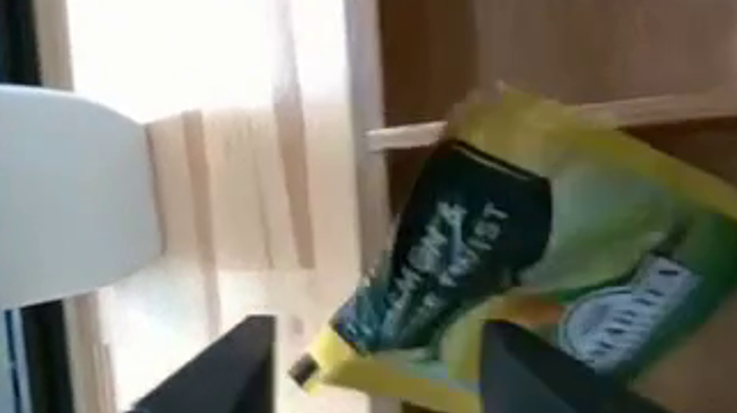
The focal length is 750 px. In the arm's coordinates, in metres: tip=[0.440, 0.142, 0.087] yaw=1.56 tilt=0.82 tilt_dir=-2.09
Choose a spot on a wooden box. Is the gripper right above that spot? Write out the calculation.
Wooden box: at (621, 17)
Spot straight below the gripper: (449, 347)
Error right in the image ≈ 0.009 m
Error up in the image ≈ 0.062 m
Image right, in the arm's axes = (cos(yaw), sin(yaw)) = (cos(1.56), sin(1.56)) = (0.011, 1.000)
Image up, in the arm's axes = (-sin(yaw), cos(yaw)) = (-1.000, 0.011)
Move = error right · image right + error up · image up = 0.009 · (0.011, 1.000) + 0.062 · (-1.000, 0.011) = (-0.062, 0.010) m
New position = tip + move = (0.440, 0.142) + (-0.062, 0.010) = (0.378, 0.152) m
Length of the move = √((-0.062)² + 0.010²) = 0.063 m
Lined up (within 0.02 m)? 0.063 ≥ 0.02, so no
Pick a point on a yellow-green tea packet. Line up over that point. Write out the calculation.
Yellow-green tea packet: at (549, 278)
Spot straight below the gripper: (449, 347)
Error right in the image ≈ 0.010 m
Error up in the image ≈ 0.011 m
Image right, in the arm's axes = (cos(yaw), sin(yaw)) = (cos(1.56), sin(1.56)) = (0.011, 1.000)
Image up, in the arm's axes = (-sin(yaw), cos(yaw)) = (-1.000, 0.011)
Move = error right · image right + error up · image up = 0.010 · (0.011, 1.000) + 0.011 · (-1.000, 0.011) = (-0.011, 0.010) m
New position = tip + move = (0.440, 0.142) + (-0.011, 0.010) = (0.429, 0.152) m
Length of the move = √((-0.011)² + 0.010²) = 0.015 m
Lined up already (within 0.02 m)? 0.015 < 0.02, so yes
